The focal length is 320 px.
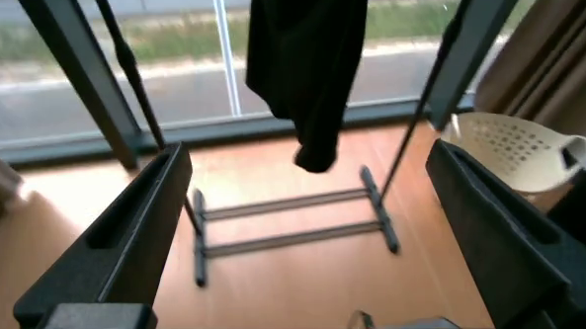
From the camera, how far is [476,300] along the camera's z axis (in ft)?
3.768

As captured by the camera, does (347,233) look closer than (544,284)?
No

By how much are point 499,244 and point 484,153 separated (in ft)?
4.635

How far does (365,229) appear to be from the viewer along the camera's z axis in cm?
130.5

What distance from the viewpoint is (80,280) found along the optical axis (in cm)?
11.6

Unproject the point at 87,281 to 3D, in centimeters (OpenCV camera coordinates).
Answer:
(-7.5, 4.2, 11.6)

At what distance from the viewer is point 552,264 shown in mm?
122

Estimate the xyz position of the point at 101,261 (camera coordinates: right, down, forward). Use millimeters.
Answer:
(-74, 37, 123)

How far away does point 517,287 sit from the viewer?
13.5 centimetres

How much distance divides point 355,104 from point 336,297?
0.903m

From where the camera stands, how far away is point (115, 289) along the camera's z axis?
0.384 ft

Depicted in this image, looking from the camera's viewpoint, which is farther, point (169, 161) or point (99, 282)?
point (169, 161)

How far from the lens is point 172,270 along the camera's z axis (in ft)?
3.877

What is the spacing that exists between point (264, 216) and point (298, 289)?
1.045 feet

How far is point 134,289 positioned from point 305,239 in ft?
3.845

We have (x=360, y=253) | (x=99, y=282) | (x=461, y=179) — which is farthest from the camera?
(x=360, y=253)

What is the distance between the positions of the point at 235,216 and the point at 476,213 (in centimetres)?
121.2

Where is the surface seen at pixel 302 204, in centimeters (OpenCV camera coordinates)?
(4.1, 16.5, 136.1)

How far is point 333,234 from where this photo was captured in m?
1.288

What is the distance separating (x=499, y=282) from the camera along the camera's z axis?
0.482ft

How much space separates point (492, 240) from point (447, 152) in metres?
0.064

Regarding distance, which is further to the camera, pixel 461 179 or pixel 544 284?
pixel 461 179

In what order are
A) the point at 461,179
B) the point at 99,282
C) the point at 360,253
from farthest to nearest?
the point at 360,253, the point at 461,179, the point at 99,282
